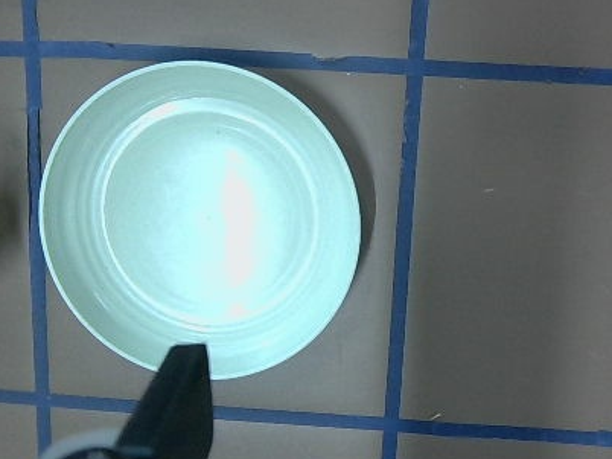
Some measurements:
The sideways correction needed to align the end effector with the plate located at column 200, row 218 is 4.9 in to the left.
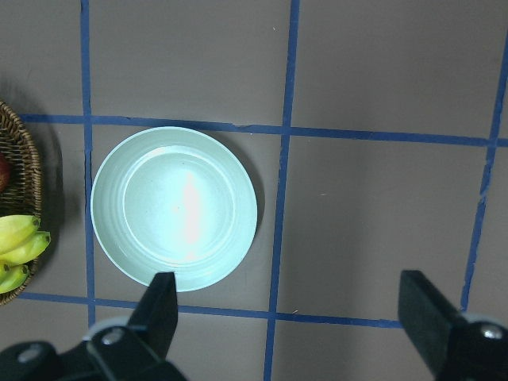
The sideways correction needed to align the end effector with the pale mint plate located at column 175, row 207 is 4.8 in to the left.
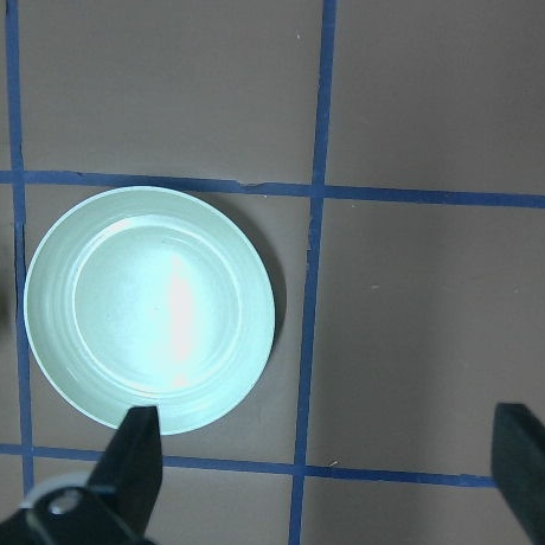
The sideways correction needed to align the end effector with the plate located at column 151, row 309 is 5.0 in to the left.
